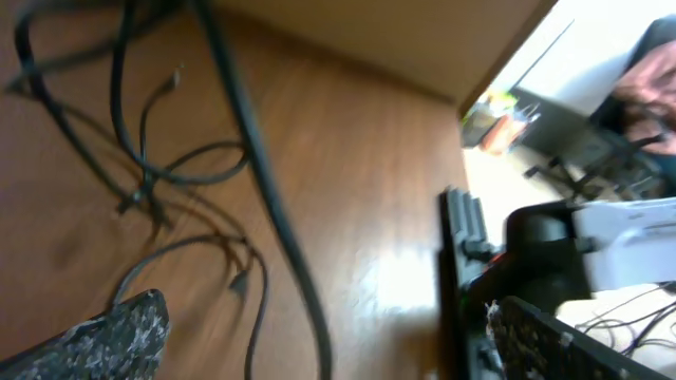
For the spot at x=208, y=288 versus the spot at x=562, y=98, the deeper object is the spot at x=562, y=98.
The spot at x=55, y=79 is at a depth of 44.8 centimetres.
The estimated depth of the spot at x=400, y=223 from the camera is 47.9 centimetres.
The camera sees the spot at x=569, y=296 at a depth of 29.5 centimetres.
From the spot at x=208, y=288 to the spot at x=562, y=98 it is 264.3 centimetres.
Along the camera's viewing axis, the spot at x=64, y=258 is 31.0 centimetres out.
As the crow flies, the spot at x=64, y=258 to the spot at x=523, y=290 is 42.2 centimetres.
